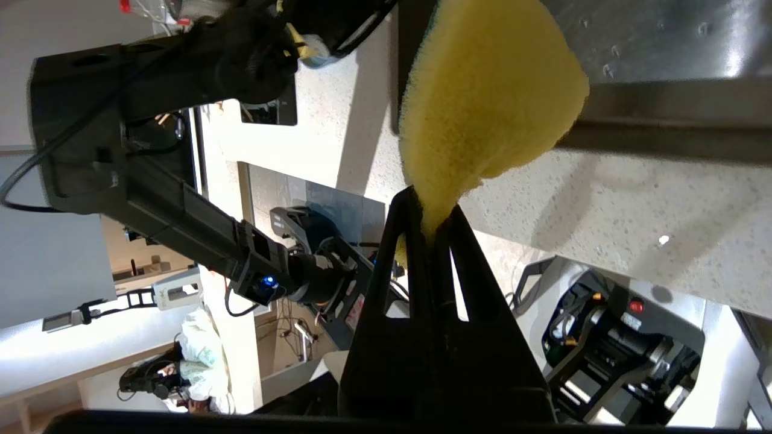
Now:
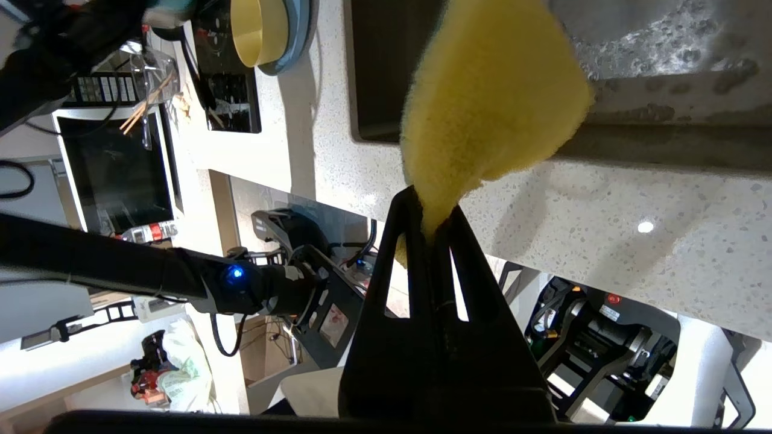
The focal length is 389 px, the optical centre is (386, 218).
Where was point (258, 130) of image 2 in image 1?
[293, 123]
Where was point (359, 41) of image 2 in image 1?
[403, 37]
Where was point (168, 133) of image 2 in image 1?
[199, 125]
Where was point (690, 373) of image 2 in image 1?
[713, 386]
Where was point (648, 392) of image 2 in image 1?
[667, 403]
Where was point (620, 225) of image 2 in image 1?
[666, 217]
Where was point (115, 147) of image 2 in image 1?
[144, 138]
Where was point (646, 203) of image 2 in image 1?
[695, 195]
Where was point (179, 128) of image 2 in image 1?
[211, 119]
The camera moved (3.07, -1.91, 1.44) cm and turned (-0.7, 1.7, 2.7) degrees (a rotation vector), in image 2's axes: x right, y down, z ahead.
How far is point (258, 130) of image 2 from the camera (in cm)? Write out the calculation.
Match in image 1: (293, 123)
Lens distortion: small
With the camera's turn undone = (293, 123) rotated by (0.7, -1.7, -2.7) degrees = (276, 122)
Parallax in x = 276 − 258 = 18 px
Pixels from centre = 276 − 386 = -110 px
Depth = (focal length × move right − pixels from centre × move ahead) ÷ parallax = (389 × 3.07 − (-110) × 1.44) ÷ 18 = (1194.23 − (-158.4)) ÷ 18 = 1352.63 ÷ 18 = 75.1 cm
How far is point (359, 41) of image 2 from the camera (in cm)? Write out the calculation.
Match in image 1: (403, 37)
Lens distortion: small
With the camera's turn undone = (403, 37) rotated by (0.7, -1.7, -2.7) degrees = (383, 31)
Parallax in x = 383 − 359 = 24 px
Pixels from centre = 383 − 386 = -3 px
Depth = (focal length × move right − pixels from centre × move ahead) ÷ parallax = (389 × 3.07 − (-3) × 1.44) ÷ 24 = (1194.23 − (-4.32)) ÷ 24 = 1198.55 ÷ 24 = 49.9 cm
